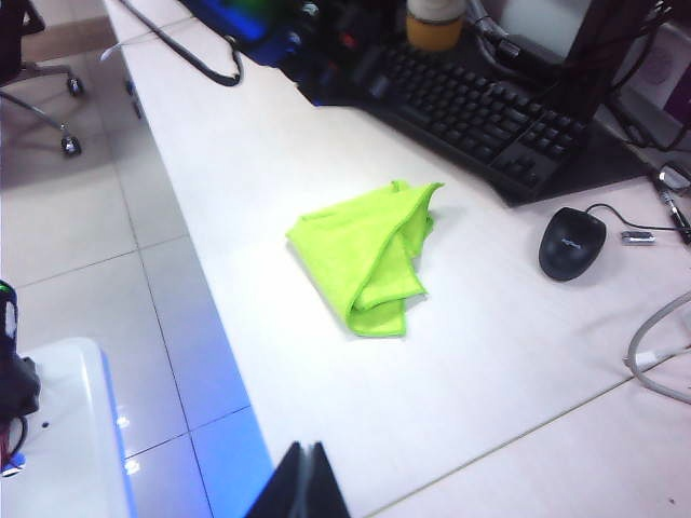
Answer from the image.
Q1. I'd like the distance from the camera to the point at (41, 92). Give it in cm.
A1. approx. 204.7 centimeters

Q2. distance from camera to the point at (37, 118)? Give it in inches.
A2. approx. 76.3 inches

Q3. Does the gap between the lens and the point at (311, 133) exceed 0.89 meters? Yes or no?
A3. no

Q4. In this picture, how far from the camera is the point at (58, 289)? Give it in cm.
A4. approx. 143.3 centimeters

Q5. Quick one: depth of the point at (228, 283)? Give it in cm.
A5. approx. 53.7 centimeters

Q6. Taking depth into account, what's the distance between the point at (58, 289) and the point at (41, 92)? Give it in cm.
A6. approx. 108.7 centimeters

